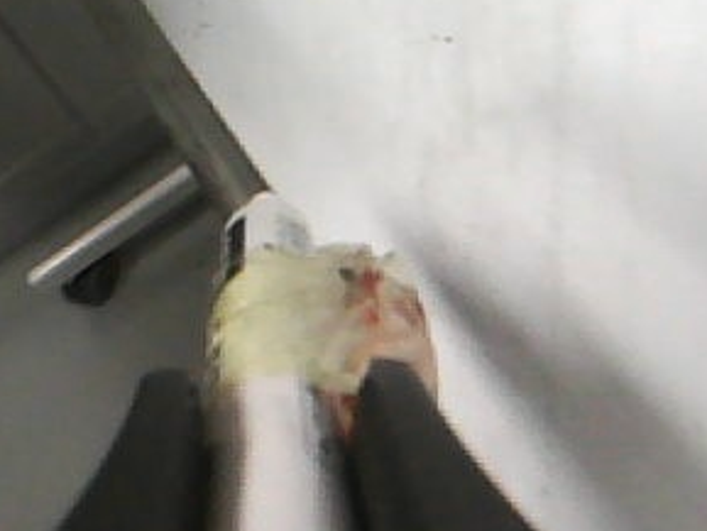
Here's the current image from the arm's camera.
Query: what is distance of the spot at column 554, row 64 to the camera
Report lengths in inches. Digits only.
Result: 9.1
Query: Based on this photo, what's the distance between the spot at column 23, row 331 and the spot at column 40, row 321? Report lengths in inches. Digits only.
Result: 1.0
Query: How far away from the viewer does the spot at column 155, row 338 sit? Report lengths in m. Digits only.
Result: 1.422
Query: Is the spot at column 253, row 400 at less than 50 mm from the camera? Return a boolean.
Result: False
